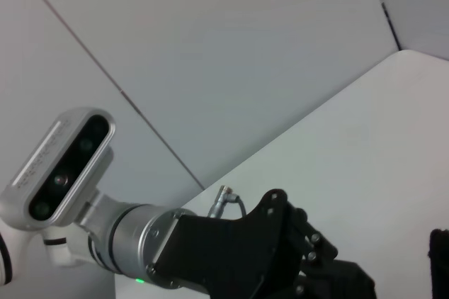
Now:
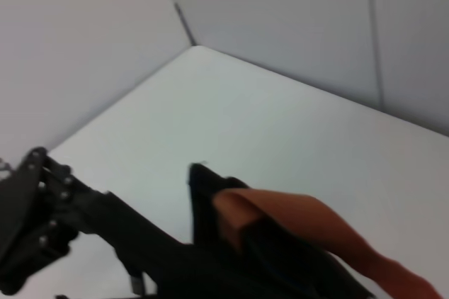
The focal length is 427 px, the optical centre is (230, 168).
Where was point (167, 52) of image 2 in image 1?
[370, 57]
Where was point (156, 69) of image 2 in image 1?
[355, 76]
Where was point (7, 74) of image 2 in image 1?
[214, 85]
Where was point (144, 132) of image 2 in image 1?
[342, 145]
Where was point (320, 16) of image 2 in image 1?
out of view
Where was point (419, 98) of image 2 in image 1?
out of view
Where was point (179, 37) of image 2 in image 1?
[385, 40]
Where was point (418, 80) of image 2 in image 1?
out of view
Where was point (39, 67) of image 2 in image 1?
[242, 78]
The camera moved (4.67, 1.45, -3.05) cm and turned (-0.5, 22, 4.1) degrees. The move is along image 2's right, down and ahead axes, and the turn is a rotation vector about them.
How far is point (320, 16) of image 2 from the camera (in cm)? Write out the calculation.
In image 1: out of view, so can't triangulate
Depth by eye ≈ 50.0 cm
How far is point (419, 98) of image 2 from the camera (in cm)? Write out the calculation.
In image 1: out of view, so can't triangulate
Depth by eye ≈ 47.6 cm
